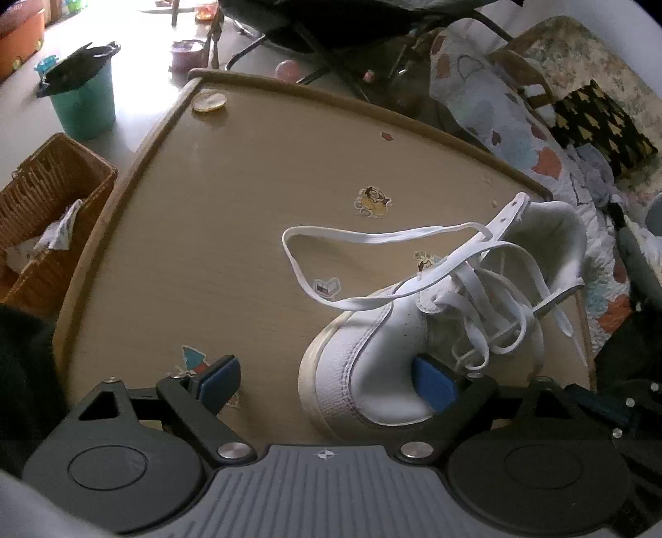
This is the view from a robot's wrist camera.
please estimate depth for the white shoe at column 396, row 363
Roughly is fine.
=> 14 centimetres
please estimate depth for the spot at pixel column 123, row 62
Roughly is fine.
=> 90 centimetres
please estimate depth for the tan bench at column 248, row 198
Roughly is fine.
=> 21 centimetres
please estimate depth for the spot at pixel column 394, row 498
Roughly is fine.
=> 5 centimetres
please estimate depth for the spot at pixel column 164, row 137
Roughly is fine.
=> 21 centimetres
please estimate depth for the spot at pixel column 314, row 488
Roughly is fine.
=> 5 centimetres
